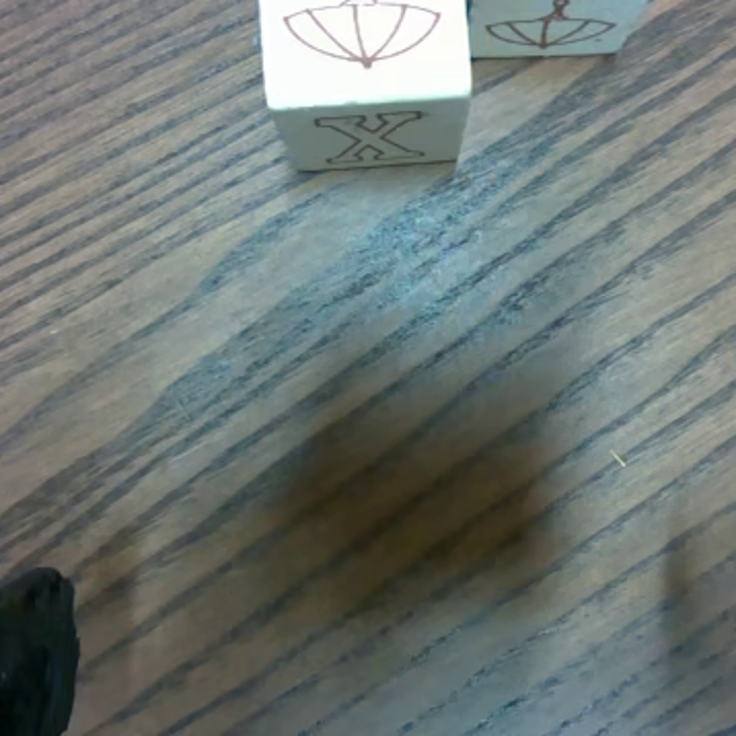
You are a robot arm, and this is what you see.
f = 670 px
The distance between the lens and the umbrella drawing at pixel (362,29) is 9 centimetres.
To face the umbrella drawing at pixel (362,29) head-on, the arm should shift in its camera frame up.
